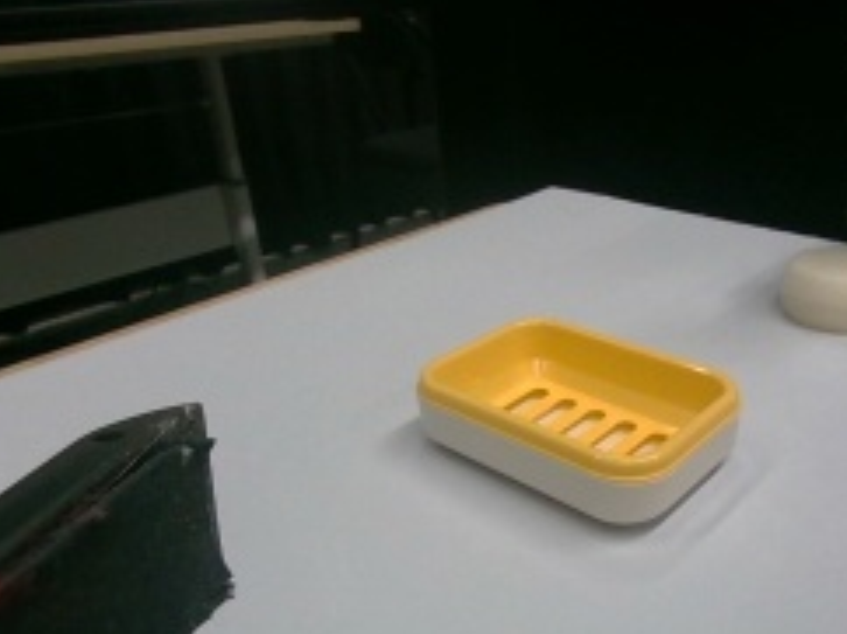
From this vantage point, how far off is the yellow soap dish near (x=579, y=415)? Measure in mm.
366 millimeters

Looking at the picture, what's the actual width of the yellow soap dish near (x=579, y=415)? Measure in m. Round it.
0.14 meters

